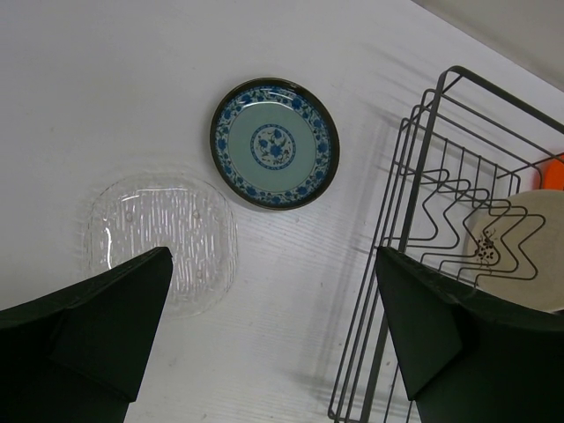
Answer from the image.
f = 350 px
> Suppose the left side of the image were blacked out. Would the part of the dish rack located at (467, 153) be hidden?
No.
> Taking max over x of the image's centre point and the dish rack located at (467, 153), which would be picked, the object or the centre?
The object.
